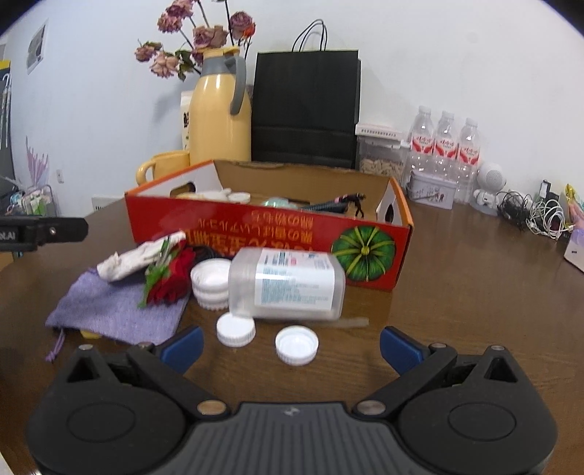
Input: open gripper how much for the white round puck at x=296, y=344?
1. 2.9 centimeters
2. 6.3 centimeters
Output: 1.
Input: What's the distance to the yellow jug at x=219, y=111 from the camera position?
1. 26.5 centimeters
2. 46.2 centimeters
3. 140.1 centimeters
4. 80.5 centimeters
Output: 2.
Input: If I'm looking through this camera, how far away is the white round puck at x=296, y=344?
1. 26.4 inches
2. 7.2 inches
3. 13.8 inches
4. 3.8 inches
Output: 2.
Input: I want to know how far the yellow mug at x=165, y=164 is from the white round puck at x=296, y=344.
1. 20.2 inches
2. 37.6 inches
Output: 1.
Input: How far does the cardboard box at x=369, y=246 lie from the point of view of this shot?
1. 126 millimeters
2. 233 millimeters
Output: 2.
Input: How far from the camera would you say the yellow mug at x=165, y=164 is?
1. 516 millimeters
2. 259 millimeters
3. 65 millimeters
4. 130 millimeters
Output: 1.
